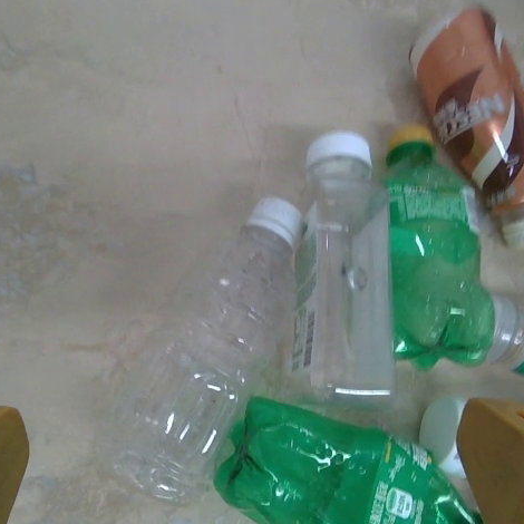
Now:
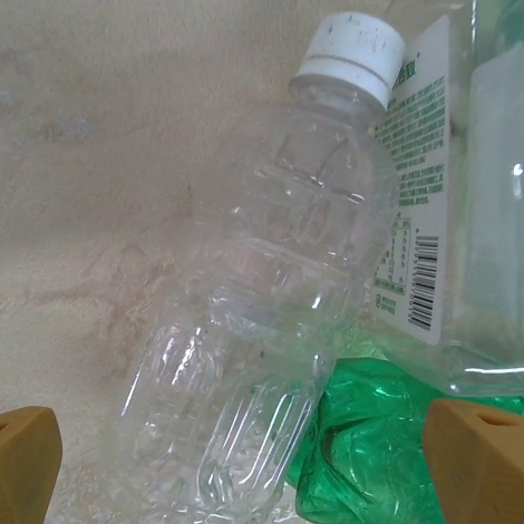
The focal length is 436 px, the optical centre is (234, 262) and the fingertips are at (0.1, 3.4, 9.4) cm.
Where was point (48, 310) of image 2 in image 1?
[73, 357]
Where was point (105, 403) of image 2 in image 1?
[97, 430]
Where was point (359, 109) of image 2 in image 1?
[277, 245]
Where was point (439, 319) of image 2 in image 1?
[314, 358]
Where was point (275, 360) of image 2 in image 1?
[215, 374]
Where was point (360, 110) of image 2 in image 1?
[277, 245]
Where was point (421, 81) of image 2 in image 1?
[309, 234]
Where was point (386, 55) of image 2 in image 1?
[289, 217]
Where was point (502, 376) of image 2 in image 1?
[348, 395]
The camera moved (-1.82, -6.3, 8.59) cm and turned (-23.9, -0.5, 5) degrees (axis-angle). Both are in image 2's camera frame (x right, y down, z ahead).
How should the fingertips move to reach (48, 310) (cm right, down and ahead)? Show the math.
Same point in image 1: (73, 357)
Lens distortion: small
Corrected for the turn = (73, 357) rotated by (23.9, 0.5, -5) degrees = (80, 186)
Shift in y = 186 - 310 = -124 px
Pixels from centre = 186 - 262 = -76 px
Depth = (focal length * move down - pixels from centre * move ahead) / shift = (436 * (-6.3) - (-76) * 8.59) / (-124) = (-2746.8 - (-652.84)) / (-124) = -2093.96 / (-124) = 16.9 cm
Right of the camera = (x - centre x) * depth / focal length = (48 - 234) * 16.9 / 436 = -7.2 cm
Down from the camera = (y - centre y) * depth / focal length = (310 - 262) * 16.9 / 436 = 1.9 cm
Offset = (right, down, depth) - fingertips = (-7.2, 1.9, 16.9) - (0.1, 3.4, 9.4) = (-7.3, -1.5, 7.5) cm
Would closing now pinch that exact spot? no
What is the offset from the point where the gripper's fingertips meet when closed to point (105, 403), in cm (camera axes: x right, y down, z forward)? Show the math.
Same point in image 1: (97, 430)
Lens distortion: small
Corrected for the turn = (97, 430) rotated by (23.9, 0.5, -5) degrees = (117, 251)
Shift in y = 251 - 403 = -152 px
Pixels from centre = 251 - 262 = -11 px
Depth = (focal length * move down - pixels from centre * move ahead) / shift = (436 * (-6.3) - (-11) * 8.59) / (-152) = (-2746.8 - (-94.49)) / (-152) = -2652.31 / (-152) = 17.4 cm
Right of the camera = (x - centre x) * depth / focal length = (105 - 234) * 17.4 / 436 = -5.1 cm
Down from the camera = (y - centre y) * depth / focal length = (403 - 262) * 17.4 / 436 = 5.6 cm
Offset = (right, down, depth) - fingertips = (-5.1, 5.6, 17.4) - (0.1, 3.4, 9.4) = (-5.2, 2.2, 8.0) cm
Would closing now pinch that exact spot? no
